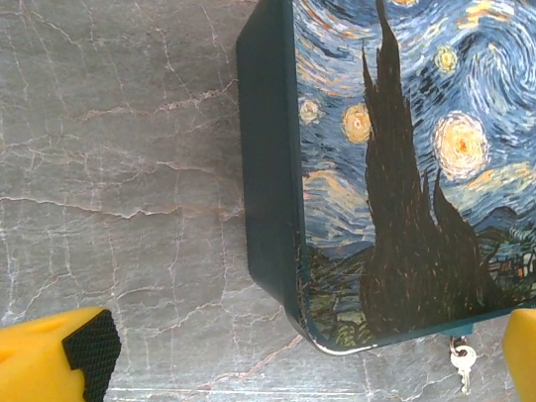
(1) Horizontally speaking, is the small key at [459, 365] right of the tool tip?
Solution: Yes
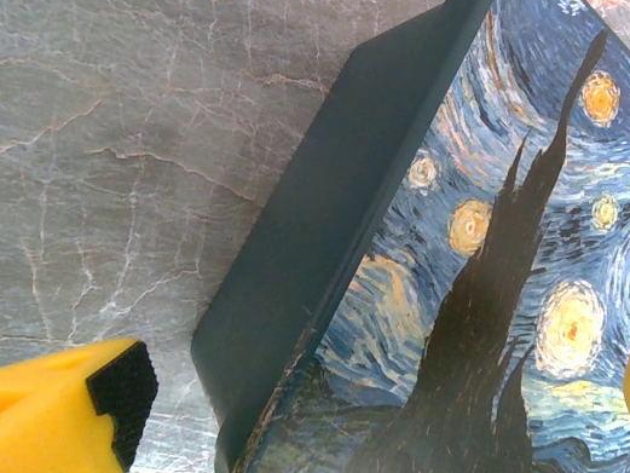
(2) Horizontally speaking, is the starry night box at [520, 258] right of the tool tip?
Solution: Yes
